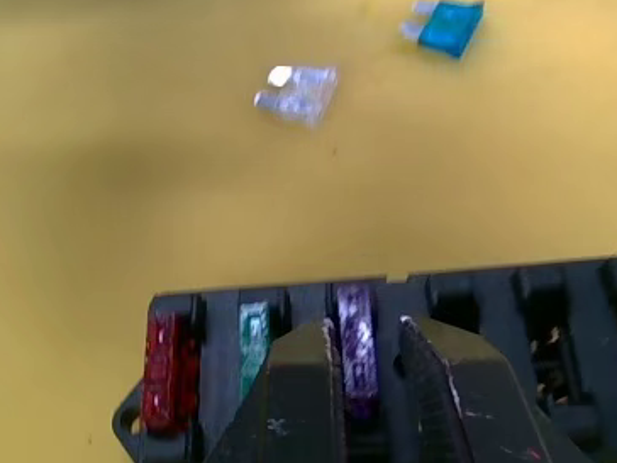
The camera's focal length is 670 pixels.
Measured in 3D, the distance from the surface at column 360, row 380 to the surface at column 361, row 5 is 4.8 in.
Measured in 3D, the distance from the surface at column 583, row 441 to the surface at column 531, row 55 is 4.3 in.
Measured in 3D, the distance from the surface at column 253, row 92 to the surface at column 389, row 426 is 4.1 in.
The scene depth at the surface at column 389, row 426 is 4.1 in.
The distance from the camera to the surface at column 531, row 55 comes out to 6.9 in.
